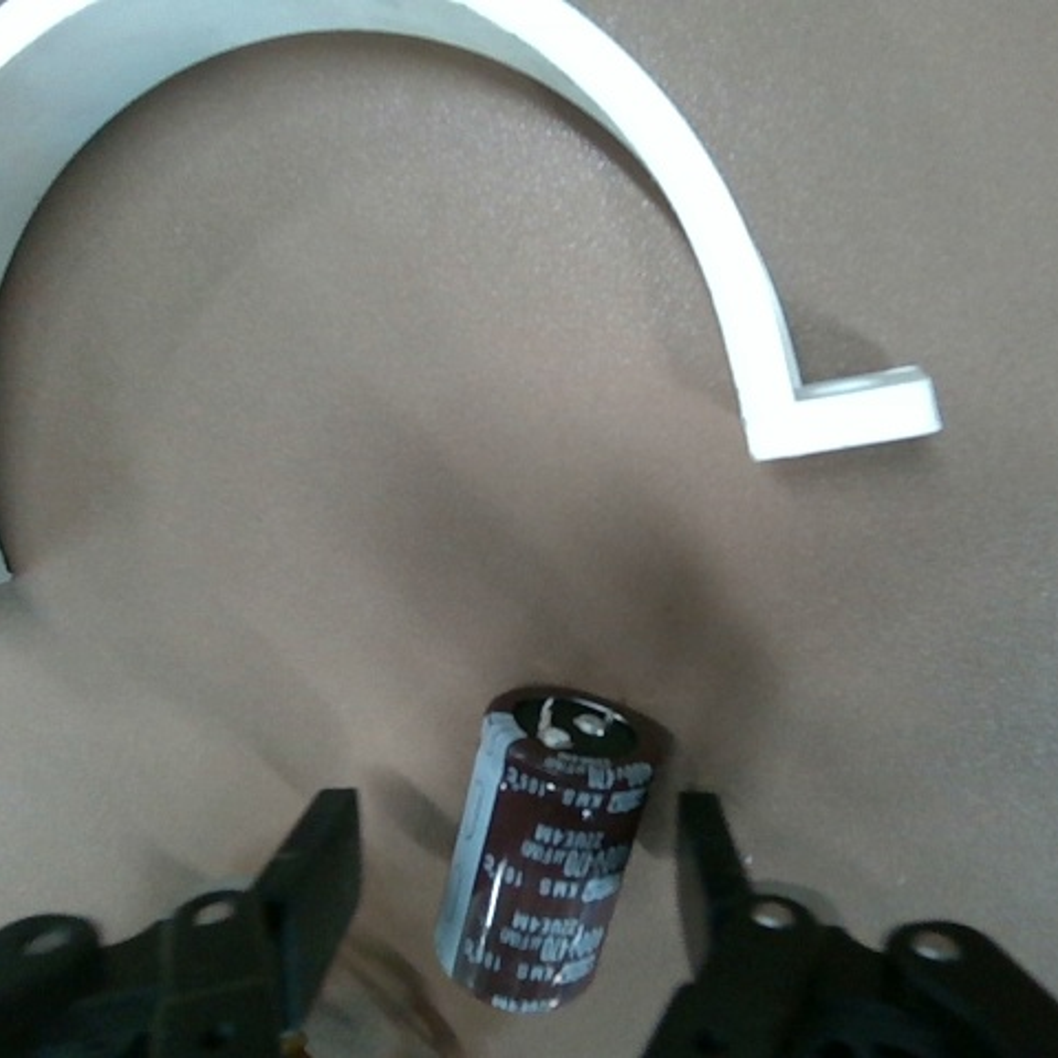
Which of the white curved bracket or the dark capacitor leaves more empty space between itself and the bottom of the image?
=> The white curved bracket
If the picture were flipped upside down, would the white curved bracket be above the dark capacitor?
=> No
